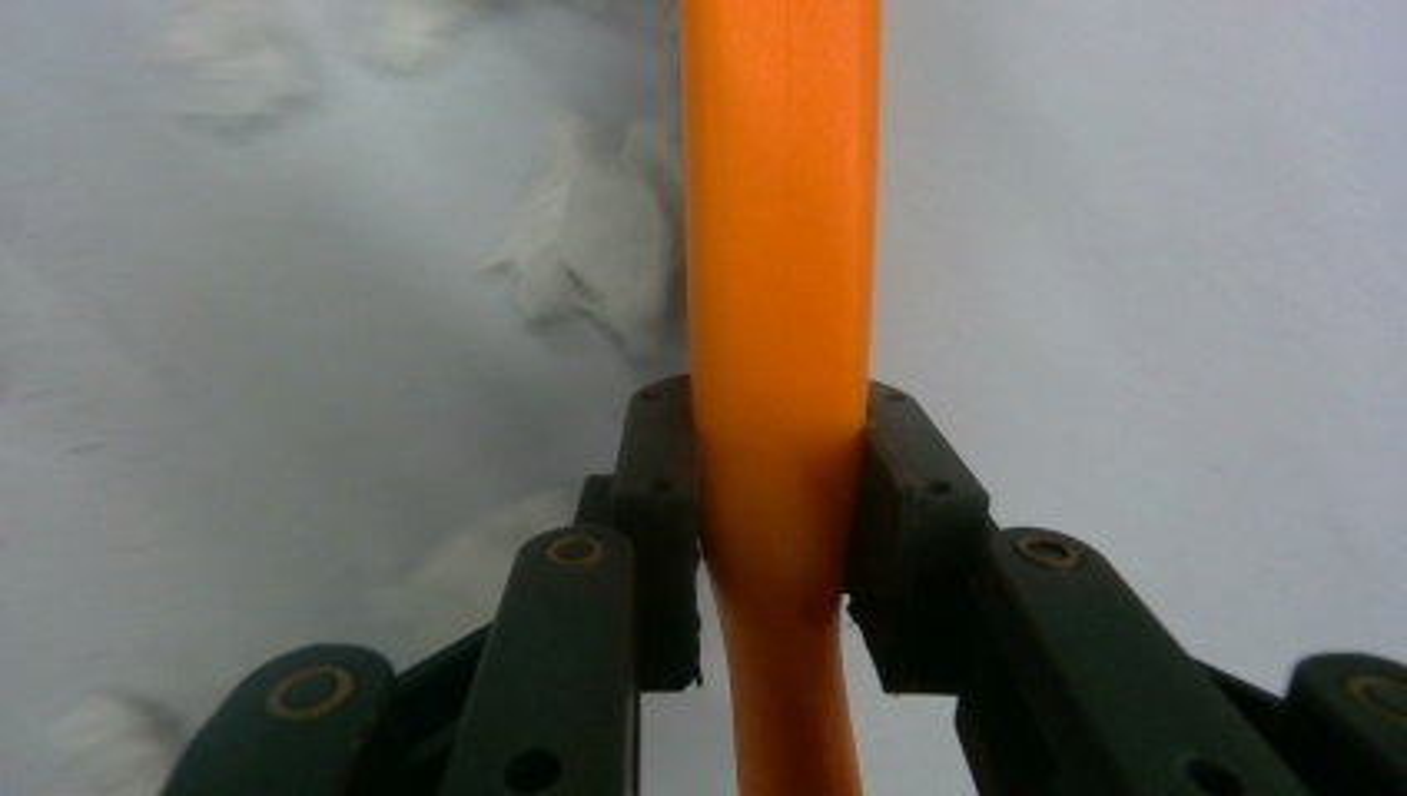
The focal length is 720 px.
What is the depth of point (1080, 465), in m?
0.169
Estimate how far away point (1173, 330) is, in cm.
16.8
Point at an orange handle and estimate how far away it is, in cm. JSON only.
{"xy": [778, 58], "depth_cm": 7.5}
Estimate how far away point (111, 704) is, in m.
0.143
